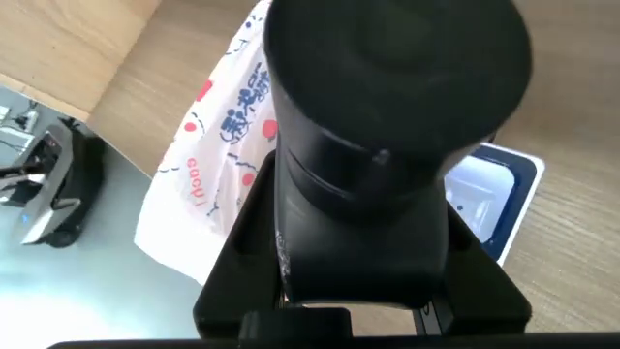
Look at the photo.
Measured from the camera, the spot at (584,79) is 11.7 in away.
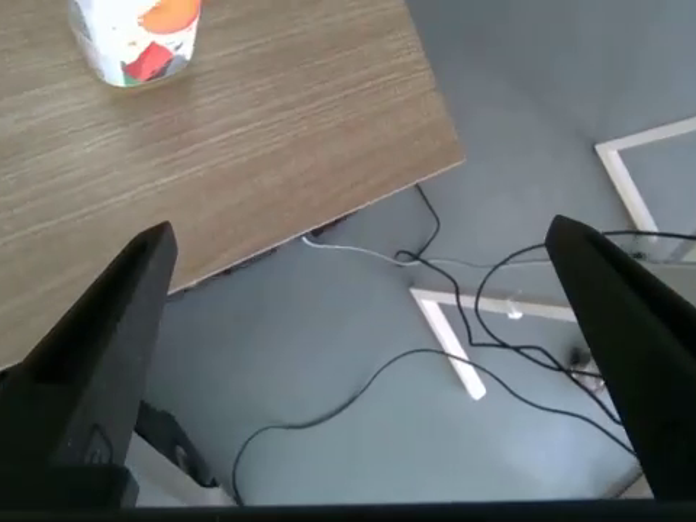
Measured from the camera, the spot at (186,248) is 11.8 in away.
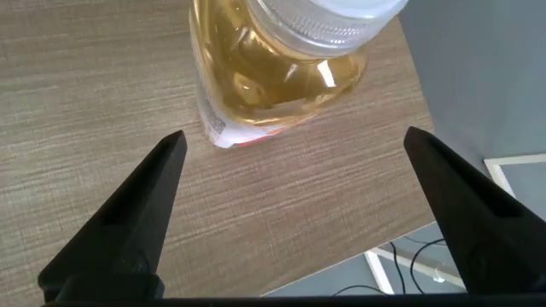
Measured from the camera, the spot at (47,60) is 8.2 in away.
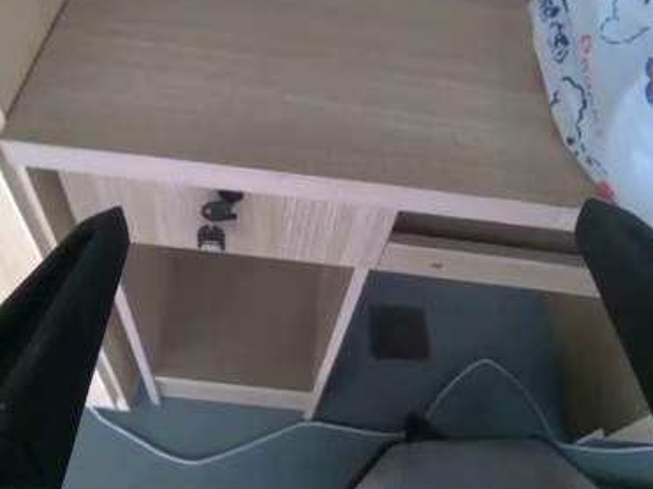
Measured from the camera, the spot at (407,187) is 17.9 in away.
